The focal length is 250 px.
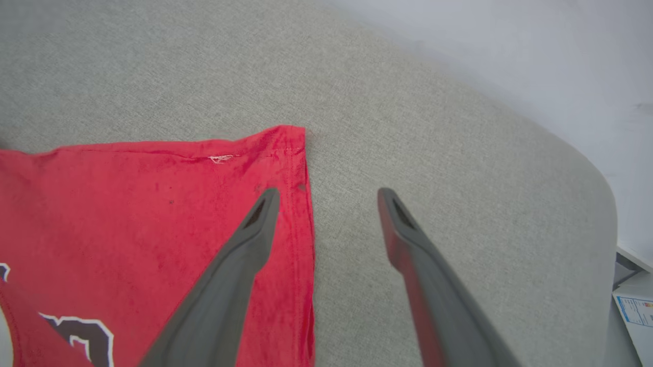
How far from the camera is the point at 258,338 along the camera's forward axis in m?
0.190

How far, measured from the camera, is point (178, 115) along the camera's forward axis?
23.2cm

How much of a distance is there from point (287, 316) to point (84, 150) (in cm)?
22.6

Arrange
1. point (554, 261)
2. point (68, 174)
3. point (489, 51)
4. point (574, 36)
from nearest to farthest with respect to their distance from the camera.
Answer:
point (68, 174)
point (554, 261)
point (574, 36)
point (489, 51)

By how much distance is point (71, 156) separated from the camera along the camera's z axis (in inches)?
8.21

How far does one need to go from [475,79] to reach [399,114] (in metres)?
0.277

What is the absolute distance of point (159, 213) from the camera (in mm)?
205

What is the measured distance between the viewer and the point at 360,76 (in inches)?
11.12

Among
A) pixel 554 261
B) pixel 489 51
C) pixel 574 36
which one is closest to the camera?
pixel 554 261

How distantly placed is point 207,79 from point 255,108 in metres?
0.058

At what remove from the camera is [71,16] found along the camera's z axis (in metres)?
0.253

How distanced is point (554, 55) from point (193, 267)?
1.753ft

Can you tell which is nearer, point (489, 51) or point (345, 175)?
point (345, 175)

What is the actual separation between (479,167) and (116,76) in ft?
1.257

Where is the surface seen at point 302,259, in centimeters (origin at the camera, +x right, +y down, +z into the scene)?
(-1.9, 6.8, 21.0)

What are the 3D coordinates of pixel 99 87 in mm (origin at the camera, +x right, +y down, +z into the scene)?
(-215, -88, 231)

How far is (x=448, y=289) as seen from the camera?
0.064m

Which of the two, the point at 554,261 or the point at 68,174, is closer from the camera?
the point at 68,174

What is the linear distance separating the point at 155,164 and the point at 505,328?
353 millimetres

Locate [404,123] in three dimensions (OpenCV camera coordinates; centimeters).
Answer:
(8.6, -6.1, 27.0)

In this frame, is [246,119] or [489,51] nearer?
[246,119]

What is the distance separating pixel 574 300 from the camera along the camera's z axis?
0.246 meters

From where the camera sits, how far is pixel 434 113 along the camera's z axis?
0.284m
